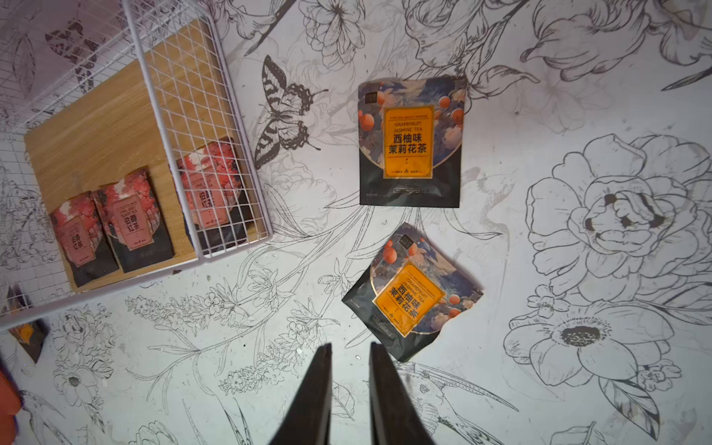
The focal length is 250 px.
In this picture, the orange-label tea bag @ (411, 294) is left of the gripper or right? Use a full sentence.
In this image, the orange-label tea bag @ (411, 294) sits on the gripper's right.

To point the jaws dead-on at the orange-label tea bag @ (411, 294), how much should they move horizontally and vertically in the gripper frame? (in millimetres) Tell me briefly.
Go 49 mm to the right and 55 mm down.

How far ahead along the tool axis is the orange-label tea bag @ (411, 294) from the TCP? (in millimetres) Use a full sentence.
The approach depth from the fingertips to the orange-label tea bag @ (411, 294) is about 95 mm.

